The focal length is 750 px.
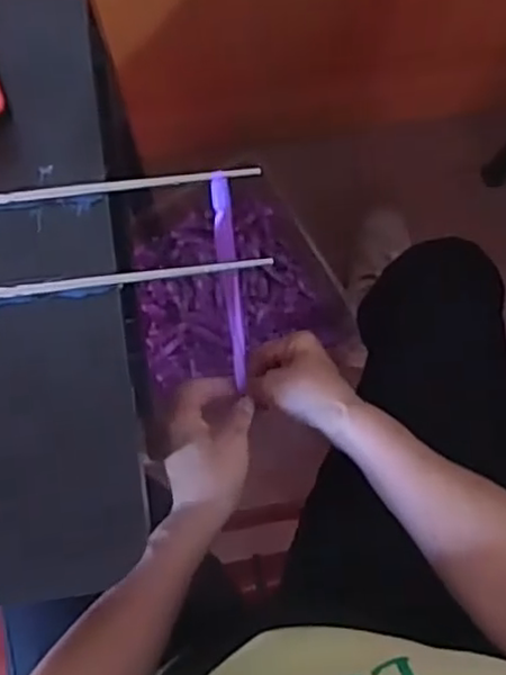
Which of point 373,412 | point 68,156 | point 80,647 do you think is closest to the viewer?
point 68,156

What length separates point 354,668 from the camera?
0.363 metres

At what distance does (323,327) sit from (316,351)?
0.458 metres

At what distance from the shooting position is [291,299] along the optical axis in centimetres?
104.8

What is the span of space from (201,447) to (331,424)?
10.0 cm

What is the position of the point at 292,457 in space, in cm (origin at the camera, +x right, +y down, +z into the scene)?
(5.6, 16.7, 102.2)

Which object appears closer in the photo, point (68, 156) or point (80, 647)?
point (68, 156)

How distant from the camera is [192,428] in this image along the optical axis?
576mm

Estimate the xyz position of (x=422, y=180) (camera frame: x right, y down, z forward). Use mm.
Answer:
(282, -259, 1259)

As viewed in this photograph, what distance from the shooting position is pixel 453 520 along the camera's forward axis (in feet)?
1.574

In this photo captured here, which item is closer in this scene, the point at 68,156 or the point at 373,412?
the point at 68,156

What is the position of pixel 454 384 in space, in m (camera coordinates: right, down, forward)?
(0.177, 0.042, 0.650)

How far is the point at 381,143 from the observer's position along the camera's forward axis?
123.9 cm

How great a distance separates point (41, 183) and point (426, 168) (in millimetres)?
958

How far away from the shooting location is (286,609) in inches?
22.98

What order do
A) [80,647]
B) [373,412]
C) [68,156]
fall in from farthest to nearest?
[373,412] → [80,647] → [68,156]

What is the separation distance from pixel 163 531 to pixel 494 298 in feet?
1.175

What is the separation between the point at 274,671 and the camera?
37.5 cm

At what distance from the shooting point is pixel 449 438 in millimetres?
650

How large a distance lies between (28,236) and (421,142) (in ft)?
3.145

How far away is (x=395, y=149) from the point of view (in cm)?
124.3

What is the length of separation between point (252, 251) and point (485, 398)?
0.502 metres
